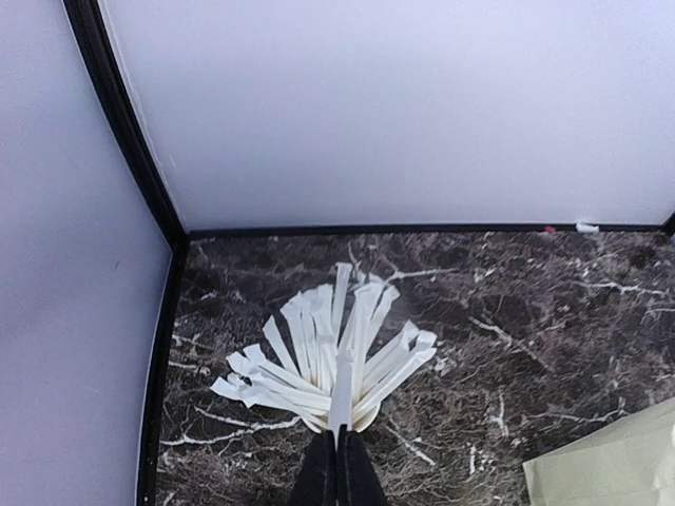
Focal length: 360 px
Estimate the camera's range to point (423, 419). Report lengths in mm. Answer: Looks like 439mm.
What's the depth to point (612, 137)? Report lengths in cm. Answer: Around 47.8cm.
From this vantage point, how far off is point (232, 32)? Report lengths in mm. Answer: Its depth is about 366mm.
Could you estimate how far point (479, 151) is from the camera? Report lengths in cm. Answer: Roughly 51.9cm from the viewpoint.
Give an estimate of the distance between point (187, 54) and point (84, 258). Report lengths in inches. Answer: About 11.2in apart.
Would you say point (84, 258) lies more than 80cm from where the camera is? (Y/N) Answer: N
